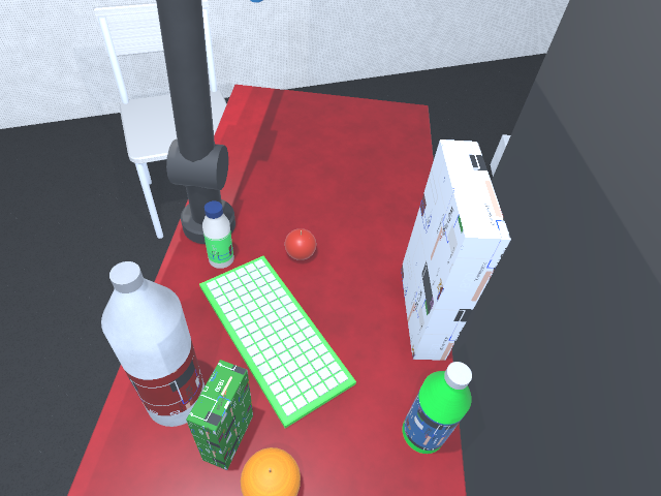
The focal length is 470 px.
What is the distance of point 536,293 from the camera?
1094mm

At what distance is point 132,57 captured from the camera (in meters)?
2.554

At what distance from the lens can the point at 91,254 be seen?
6.771 ft

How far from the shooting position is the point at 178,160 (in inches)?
31.46

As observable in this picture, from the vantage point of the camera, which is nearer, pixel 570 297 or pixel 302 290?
pixel 302 290

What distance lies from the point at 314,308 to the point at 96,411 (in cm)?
118.9

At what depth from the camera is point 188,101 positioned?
0.726 m

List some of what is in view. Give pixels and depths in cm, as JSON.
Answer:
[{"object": "box", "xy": [221, 414], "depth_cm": 55.9}, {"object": "bottle", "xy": [438, 408], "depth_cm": 59.2}]

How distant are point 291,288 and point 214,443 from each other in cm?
33.9

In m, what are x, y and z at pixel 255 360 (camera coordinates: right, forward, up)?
(-0.119, 0.754, -0.179)

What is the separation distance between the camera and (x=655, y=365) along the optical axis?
685 mm

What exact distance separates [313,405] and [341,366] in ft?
0.259

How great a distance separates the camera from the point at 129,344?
20.34 inches

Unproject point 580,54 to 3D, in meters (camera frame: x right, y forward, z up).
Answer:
(0.533, 1.009, 0.412)

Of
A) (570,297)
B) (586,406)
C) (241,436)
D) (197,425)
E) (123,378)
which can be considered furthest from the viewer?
(570,297)

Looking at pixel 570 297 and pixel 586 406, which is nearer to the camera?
pixel 586 406

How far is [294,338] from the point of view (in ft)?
2.576

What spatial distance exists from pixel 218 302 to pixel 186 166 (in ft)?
0.778
